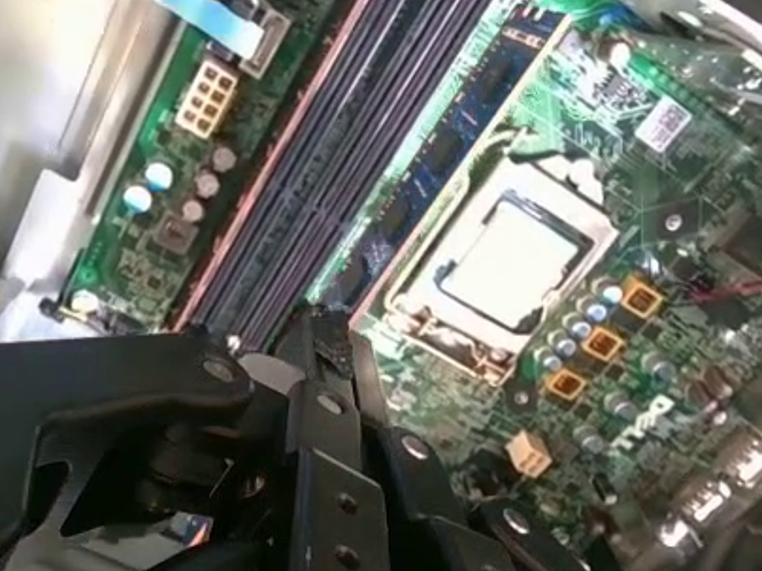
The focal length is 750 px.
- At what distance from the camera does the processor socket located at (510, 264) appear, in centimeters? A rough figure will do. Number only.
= 24
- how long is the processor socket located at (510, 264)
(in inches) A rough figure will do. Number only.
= 3
